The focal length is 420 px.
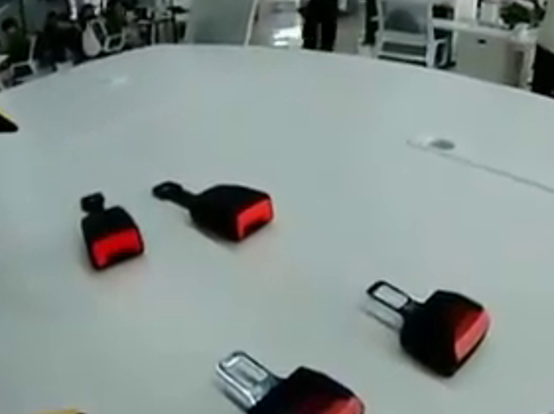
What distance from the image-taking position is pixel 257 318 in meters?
0.29

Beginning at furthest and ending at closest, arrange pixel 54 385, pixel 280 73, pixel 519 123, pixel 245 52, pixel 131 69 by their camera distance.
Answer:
pixel 245 52, pixel 131 69, pixel 280 73, pixel 519 123, pixel 54 385

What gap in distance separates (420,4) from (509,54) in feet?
2.63

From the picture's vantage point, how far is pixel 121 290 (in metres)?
0.32

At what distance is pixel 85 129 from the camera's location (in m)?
0.72

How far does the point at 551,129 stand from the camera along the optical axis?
2.180 ft

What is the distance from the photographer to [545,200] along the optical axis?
422mm

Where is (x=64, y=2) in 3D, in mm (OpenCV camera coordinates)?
(-3547, -3445, 5688)

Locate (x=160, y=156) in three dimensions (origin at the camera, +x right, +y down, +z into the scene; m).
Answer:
(-0.161, -0.071, 0.562)

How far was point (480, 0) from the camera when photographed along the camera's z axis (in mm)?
4603

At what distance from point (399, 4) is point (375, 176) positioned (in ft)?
10.20

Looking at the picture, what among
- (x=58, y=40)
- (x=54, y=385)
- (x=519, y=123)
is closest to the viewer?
(x=54, y=385)

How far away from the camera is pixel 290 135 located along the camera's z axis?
61.0cm

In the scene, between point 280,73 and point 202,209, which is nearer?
point 202,209

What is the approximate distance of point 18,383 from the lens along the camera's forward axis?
0.23 meters

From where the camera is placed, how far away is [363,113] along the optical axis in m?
0.70

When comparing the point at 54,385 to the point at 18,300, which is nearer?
the point at 54,385

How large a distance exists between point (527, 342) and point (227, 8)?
1776 millimetres

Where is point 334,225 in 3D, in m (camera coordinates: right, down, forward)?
(0.054, 0.017, 0.389)

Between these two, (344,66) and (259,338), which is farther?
(344,66)

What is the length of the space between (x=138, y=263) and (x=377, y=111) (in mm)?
522

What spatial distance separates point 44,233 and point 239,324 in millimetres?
262

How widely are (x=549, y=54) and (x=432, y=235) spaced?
2.48 meters
